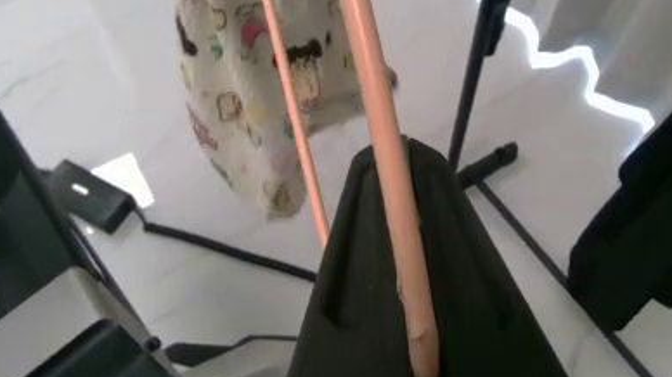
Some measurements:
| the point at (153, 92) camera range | 54.6 inches |
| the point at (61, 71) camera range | 56.9 inches |
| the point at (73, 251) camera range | 16.9 inches |
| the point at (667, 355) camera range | 41.1 inches |
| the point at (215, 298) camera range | 46.3 inches |
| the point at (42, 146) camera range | 53.4 inches |
